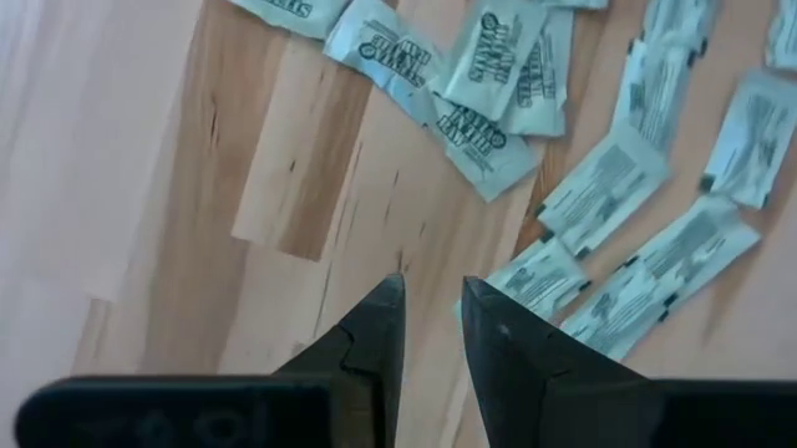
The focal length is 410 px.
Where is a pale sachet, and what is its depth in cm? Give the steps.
Location: (754, 138)
Edges: (731, 198), (777, 78)
Apparent size = √((777 − 731)² + (198 − 78)²) = 129 px
True size ≈ 6.1 cm
Depth = focal length × true size ÷ apparent size = 410 × 6.1 ÷ 129 = 19.4 cm
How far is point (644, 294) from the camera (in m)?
0.194
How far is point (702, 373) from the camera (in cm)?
19.8
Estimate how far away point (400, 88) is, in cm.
18.9
